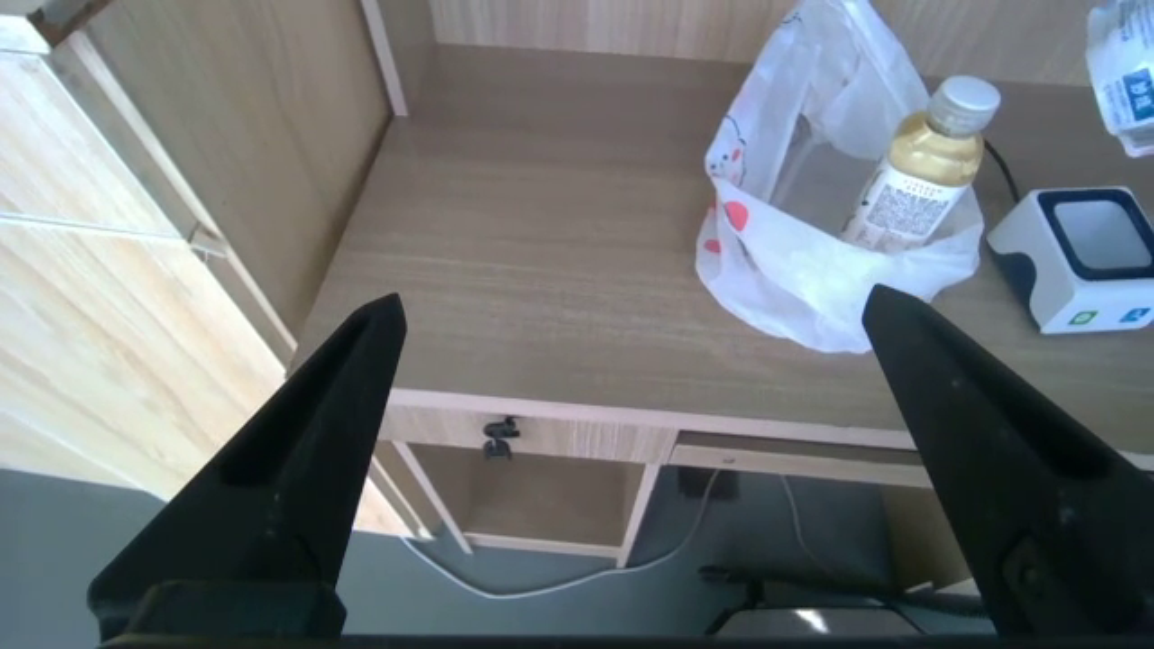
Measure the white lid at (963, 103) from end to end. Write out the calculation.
Real span: about 4.0 cm
Endpoints: (945, 132), (980, 80)
Apparent span = sqrt((980 - 945)^2 + (132 - 80)^2) = 63 px
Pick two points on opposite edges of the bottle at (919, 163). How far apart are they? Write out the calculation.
Real span: about 5.7 cm
Endpoints: (891, 147), (963, 188)
Apparent span = sqrt((963 - 891)^2 + (188 - 147)^2) = 83 px
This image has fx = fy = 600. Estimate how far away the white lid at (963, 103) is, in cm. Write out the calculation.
Depth = focal length * real span / apparent span = 600 * 4.0 / 63 = 38.1 cm
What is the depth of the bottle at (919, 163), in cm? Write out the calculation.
Depth = focal length * real span / apparent span = 600 * 5.7 / 83 = 41.2 cm
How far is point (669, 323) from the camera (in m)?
0.49
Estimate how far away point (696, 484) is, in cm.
113.8
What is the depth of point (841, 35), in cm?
55.6
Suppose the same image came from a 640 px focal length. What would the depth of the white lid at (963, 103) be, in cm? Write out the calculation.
Depth = focal length * real span / apparent span = 640 * 4.0 / 63 = 40.6 cm
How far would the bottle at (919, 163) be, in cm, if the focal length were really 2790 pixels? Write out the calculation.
Depth = focal length * real span / apparent span = 2790 * 5.7 / 83 = 191.6 cm
